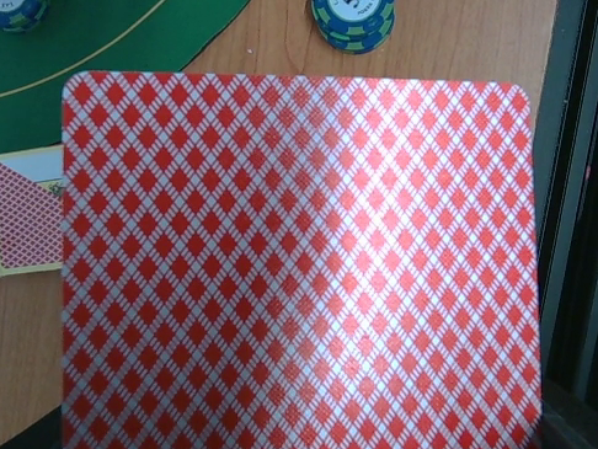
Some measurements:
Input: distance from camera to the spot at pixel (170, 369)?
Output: About 6.1 centimetres.
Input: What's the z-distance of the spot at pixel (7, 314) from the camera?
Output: About 28.2 centimetres.
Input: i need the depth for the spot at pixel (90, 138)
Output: About 6.2 centimetres.
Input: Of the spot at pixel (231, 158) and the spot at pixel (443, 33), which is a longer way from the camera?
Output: The spot at pixel (443, 33).
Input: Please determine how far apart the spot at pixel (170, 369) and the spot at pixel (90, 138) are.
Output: About 3.1 centimetres.
